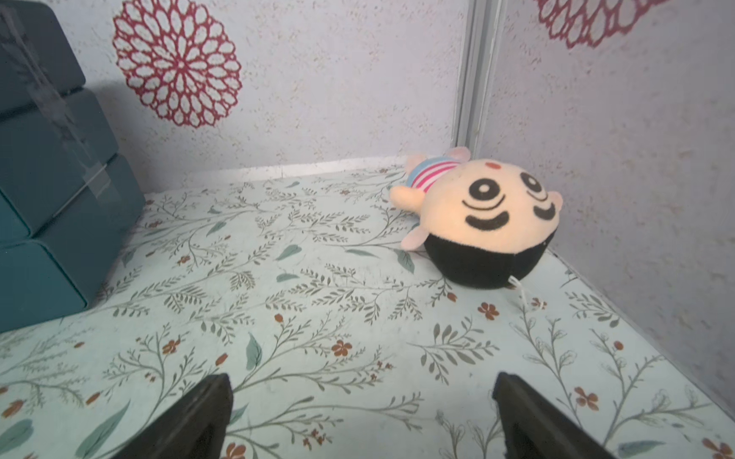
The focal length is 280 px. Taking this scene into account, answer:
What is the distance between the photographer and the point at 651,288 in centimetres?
26.2

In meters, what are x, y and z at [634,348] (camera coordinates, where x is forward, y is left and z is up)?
(0.220, -0.203, -0.085)

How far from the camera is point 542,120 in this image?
35.9cm

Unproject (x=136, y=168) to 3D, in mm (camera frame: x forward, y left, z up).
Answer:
(477, 394, 98)

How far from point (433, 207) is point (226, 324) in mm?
204

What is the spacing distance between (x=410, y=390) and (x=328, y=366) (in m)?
0.062

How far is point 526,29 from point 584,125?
15.7 centimetres

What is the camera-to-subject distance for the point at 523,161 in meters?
0.400

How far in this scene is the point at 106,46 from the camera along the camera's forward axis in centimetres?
39.9

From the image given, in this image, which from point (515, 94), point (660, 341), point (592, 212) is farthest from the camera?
point (515, 94)

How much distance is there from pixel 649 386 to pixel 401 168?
1.268 feet

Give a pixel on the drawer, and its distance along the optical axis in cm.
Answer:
[24,180], 21.3 cm

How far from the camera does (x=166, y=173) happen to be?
0.489m

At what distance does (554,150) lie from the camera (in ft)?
1.138

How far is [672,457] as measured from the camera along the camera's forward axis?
0.554 ft

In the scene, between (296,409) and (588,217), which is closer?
(296,409)

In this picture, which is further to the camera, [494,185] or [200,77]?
[200,77]

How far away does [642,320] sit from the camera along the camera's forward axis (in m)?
0.272
